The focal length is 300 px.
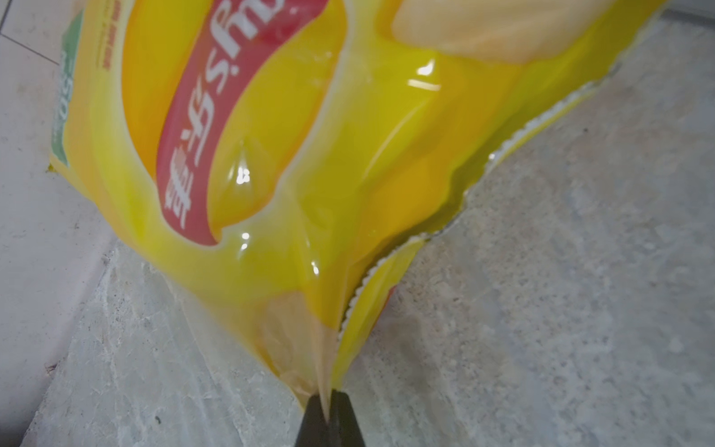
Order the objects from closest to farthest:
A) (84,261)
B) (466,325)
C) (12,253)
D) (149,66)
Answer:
1. (149,66)
2. (466,325)
3. (12,253)
4. (84,261)

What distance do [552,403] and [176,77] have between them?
0.475 ft

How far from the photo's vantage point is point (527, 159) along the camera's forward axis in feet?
0.358

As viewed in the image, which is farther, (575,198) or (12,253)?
(12,253)

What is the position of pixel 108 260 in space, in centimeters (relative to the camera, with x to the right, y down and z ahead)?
(-17.4, 2.4, 19.3)

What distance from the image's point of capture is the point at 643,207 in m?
0.098

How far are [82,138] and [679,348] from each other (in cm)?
20.5

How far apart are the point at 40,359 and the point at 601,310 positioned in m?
0.326

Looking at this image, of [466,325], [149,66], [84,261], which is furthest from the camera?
[84,261]

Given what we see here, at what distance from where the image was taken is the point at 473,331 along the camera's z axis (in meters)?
0.107

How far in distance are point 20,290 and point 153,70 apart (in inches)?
7.45

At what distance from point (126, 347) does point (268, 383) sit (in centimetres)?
11.0

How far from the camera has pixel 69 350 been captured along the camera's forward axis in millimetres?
195

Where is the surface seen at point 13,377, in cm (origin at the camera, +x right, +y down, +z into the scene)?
(-24.3, 10.1, 18.6)

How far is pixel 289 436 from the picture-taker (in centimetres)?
12.5

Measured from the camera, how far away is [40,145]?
147 mm

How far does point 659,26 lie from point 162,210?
16.0 centimetres

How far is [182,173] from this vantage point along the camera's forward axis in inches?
3.39

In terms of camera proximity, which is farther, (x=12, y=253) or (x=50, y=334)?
(x=50, y=334)

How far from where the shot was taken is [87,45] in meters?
0.101

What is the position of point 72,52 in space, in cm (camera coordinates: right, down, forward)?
(-11.3, -6.3, 11.1)

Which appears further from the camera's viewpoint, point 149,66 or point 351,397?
point 351,397

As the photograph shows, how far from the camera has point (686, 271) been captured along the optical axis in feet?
0.304
